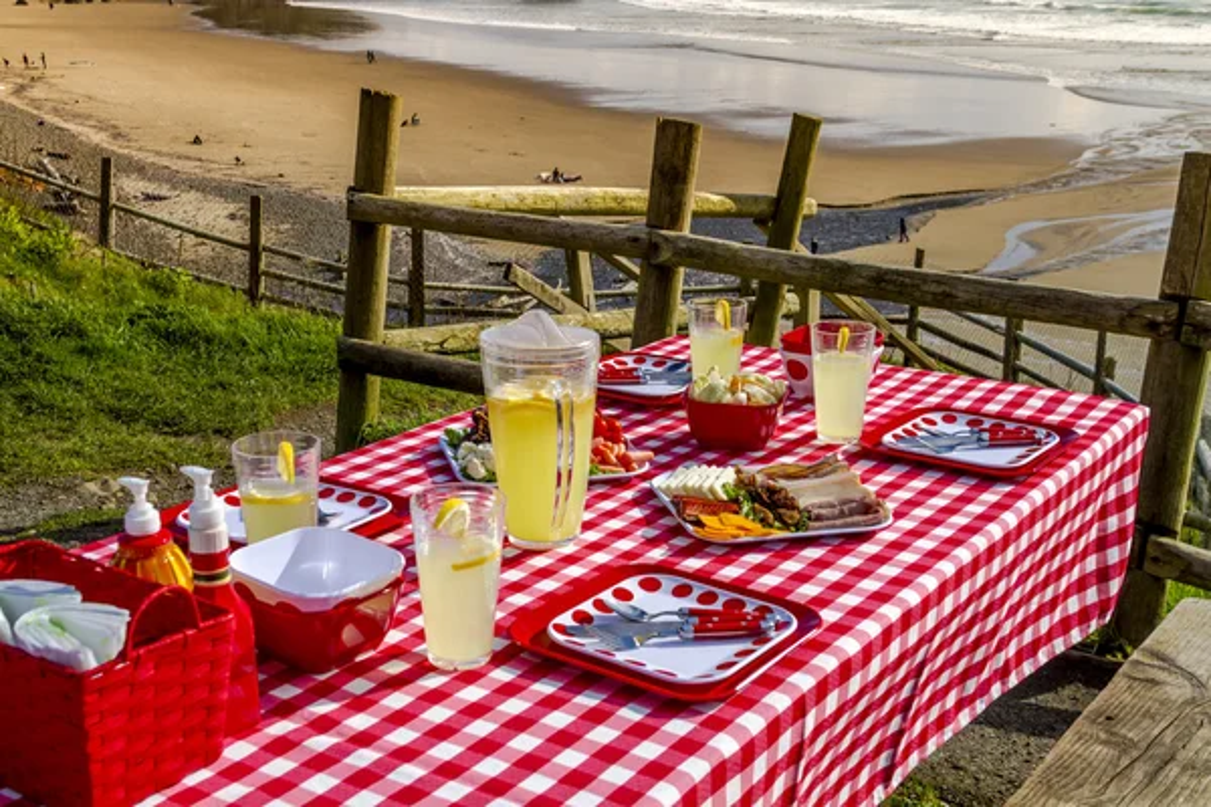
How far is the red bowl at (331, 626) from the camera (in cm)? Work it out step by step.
Endpoints: (233, 586), (402, 583)
Physical span ~ 20.9 cm
Apparent span = sqrt((402 - 233)**2 + (586 - 583)**2) = 169 px
Focal length ~ 1480 px
Distance from the camera = focal length * physical span / apparent span = 1480 * 20.9 / 169 = 183.0 cm
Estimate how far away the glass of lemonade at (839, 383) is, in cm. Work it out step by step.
Endpoints: (844, 320), (837, 445)
Physical span ~ 24.3 cm
Apparent span = sqrt((844 - 837)**2 + (445 - 320)**2) = 125 px
Distance from the camera = focal length * physical span / apparent span = 1480 * 24.3 / 125 = 287.7 cm
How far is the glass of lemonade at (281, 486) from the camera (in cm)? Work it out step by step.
Endpoints: (274, 430), (274, 536)
Physical span ~ 15.2 cm
Apparent span = 536 - 430 = 106 px
Distance from the camera = focal length * physical span / apparent span = 1480 * 15.2 / 106 = 212.2 cm
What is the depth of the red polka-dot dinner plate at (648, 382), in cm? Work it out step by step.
Endpoints: (598, 373), (689, 383)
Physical span ~ 19.9 cm
Apparent span = sqrt((689 - 598)**2 + (383 - 373)**2) = 92 px
Distance from the camera = focal length * physical span / apparent span = 1480 * 19.9 / 92 = 320.1 cm
